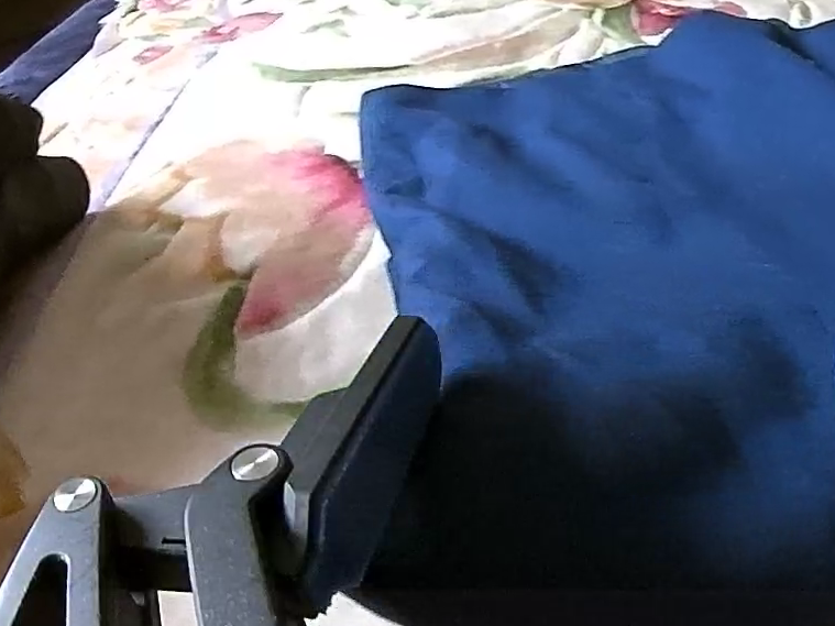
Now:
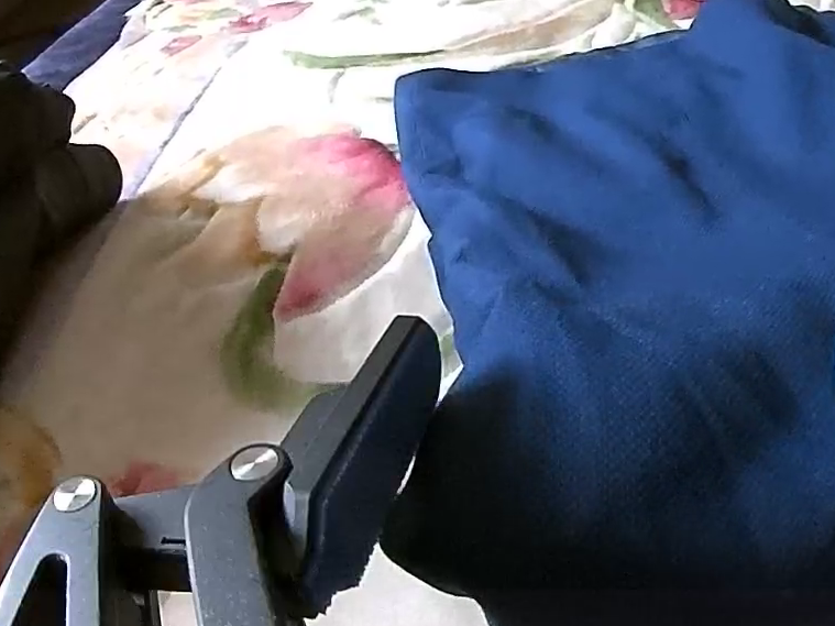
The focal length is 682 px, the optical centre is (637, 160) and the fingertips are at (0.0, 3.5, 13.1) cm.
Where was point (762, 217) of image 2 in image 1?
[719, 238]
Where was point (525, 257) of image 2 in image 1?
[479, 278]
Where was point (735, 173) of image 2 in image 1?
[694, 193]
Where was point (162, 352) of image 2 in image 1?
[126, 367]
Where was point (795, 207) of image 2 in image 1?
[754, 228]
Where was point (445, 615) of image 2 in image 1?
out of view
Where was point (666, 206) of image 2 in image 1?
[622, 227]
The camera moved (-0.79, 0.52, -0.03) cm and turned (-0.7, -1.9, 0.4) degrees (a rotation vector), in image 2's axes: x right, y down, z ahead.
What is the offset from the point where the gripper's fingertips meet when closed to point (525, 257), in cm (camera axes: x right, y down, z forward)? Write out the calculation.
Same point in image 1: (479, 278)
Lens distortion: too large to triangulate
Estimated depth ≈ 17.6 cm
Right of the camera = (x − centre x) × depth / focal length = (525 − 637) × 17.6 / 682 = -2.9 cm
Down from the camera = (y − centre y) × depth / focal length = (257 − 160) × 17.6 / 682 = 2.5 cm
From the fingertips = (right, down, depth) − fingertips = (-2.9, 2.5, 17.6) − (0.0, 3.5, 13.1) = (-2.9, -1.0, 4.5) cm
Between the fingers? no
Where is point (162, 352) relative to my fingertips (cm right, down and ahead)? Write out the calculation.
Same point in image 1: (126, 367)
Lens distortion: too large to triangulate
Estimated depth ≈ 20.2 cm
Right of the camera ≈ -17.8 cm
Down from the camera ≈ 7.2 cm
From the fingertips = (right, down, depth) − fingertips = (-17.8, 7.2, 20.2) − (0.0, 3.5, 13.1) = (-17.8, 3.7, 7.1) cm
Between the fingers? no
